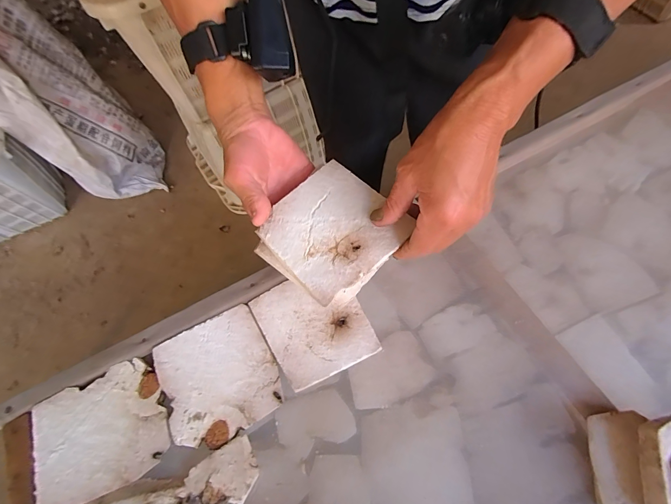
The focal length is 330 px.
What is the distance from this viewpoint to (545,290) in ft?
1.282

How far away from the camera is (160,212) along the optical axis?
3.498 ft

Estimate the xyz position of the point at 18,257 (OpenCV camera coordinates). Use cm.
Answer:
(-97.0, 2.0, 102.9)

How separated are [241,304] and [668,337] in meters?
0.486

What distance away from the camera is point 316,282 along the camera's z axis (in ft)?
0.880

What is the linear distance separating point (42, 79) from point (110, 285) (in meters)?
0.578

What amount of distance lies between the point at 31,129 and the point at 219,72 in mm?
943

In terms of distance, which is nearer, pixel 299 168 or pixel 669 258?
pixel 299 168

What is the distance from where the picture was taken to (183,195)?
107.4 centimetres

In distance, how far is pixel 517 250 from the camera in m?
0.418

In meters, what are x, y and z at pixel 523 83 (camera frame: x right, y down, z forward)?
(0.123, -0.109, 0.216)

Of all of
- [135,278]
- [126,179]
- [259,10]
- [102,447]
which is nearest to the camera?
[259,10]

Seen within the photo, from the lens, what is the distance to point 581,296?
15.10 inches

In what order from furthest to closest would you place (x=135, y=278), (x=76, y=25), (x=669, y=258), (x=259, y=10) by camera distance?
(x=76, y=25) → (x=135, y=278) → (x=669, y=258) → (x=259, y=10)

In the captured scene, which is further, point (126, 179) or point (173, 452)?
point (126, 179)

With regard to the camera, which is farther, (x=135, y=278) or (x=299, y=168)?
(x=135, y=278)

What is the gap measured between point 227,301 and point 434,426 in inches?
10.13

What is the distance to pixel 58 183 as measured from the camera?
42.62 inches

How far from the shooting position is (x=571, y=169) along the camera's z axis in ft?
1.539

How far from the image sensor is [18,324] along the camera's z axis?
36.92 inches

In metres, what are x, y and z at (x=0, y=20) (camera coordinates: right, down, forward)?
(-0.867, -0.597, 0.895)

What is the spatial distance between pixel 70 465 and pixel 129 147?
100.5 cm

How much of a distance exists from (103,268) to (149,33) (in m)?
0.691
